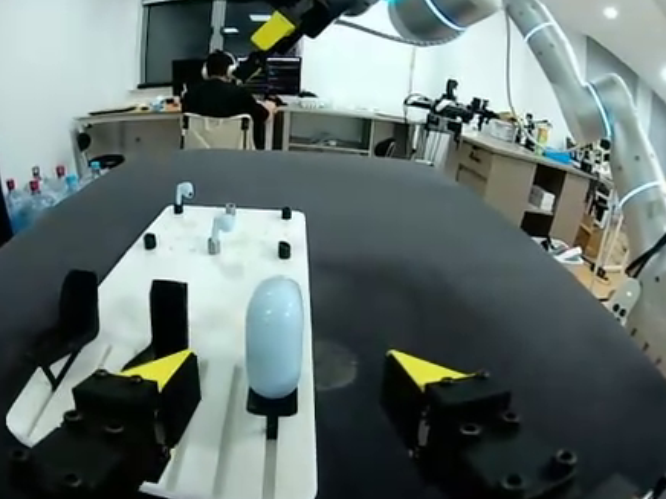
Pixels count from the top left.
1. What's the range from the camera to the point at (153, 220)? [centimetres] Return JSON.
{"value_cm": 31.0}
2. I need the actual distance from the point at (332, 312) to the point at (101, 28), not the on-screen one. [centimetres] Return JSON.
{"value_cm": 324.6}
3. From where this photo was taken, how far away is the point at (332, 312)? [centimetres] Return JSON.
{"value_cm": 22.4}
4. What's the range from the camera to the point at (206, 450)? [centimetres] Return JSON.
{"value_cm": 11.2}
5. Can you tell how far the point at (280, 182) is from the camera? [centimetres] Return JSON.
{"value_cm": 47.4}
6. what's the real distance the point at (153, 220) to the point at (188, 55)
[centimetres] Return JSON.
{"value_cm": 298.8}
